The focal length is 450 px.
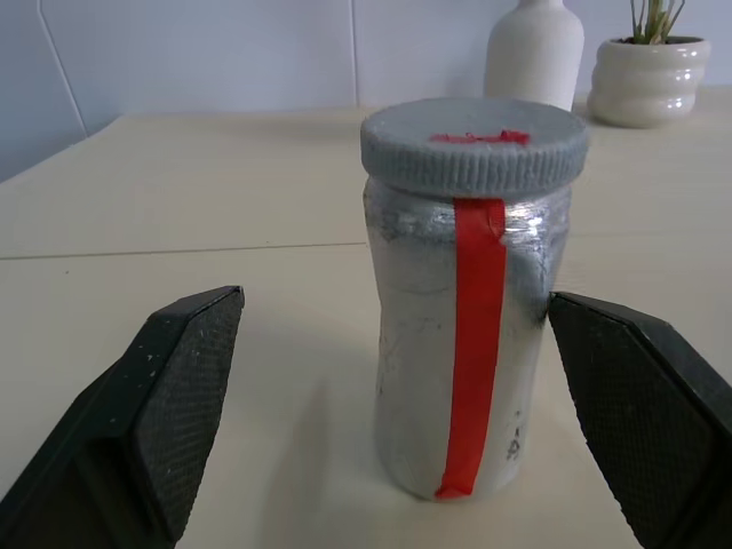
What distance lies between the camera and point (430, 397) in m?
0.104

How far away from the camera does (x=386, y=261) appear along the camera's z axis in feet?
0.299

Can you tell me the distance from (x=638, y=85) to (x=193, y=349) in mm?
508

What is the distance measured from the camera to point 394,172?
81mm

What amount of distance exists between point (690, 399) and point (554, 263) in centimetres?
3.5

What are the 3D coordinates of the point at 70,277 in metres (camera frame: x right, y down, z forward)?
(-0.163, 0.001, 0.246)

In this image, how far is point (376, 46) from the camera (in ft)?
1.963

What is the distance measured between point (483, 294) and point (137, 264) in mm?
228

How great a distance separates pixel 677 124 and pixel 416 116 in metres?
0.470

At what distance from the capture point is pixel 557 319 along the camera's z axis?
9.4cm

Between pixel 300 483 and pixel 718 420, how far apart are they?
10.5cm

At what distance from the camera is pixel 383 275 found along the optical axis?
3.72 inches

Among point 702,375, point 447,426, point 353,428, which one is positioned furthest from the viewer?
point 353,428

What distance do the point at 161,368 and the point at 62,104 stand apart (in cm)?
78.2

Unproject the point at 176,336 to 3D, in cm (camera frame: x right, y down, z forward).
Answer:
(-2.9, 1.0, 6.9)

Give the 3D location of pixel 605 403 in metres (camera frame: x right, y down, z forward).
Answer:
(0.041, 0.022, 0.077)

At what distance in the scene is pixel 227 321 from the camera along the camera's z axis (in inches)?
3.58

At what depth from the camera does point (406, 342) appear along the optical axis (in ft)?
0.326

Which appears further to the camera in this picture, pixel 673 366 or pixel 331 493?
pixel 331 493

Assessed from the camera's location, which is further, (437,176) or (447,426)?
(447,426)

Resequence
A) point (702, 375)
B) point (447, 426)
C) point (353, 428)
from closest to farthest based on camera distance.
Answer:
point (702, 375)
point (447, 426)
point (353, 428)

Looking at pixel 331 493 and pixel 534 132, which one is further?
pixel 331 493

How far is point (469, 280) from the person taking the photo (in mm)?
84
